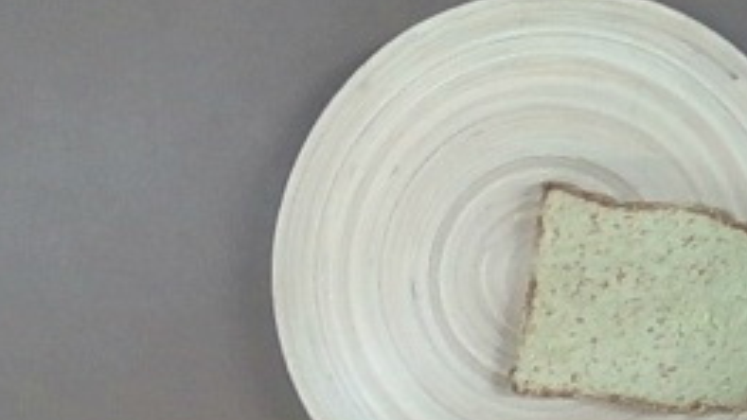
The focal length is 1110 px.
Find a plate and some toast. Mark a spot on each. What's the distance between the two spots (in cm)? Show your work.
Plate: pixel (393, 285), depth ~ 61.8 cm
Toast: pixel (657, 305), depth ~ 59.3 cm
Gap across the image ~ 14.2 cm
Depth gap = 61.8 - 59.3 = 2.5 cm
Total distance = sqrt(gap across the image**2 + depth gap**2) = sqrt(14.2**2 + 2.5**2) = 14.4 cm
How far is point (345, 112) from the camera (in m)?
0.596
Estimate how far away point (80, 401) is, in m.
0.654
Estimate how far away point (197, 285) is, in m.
0.644
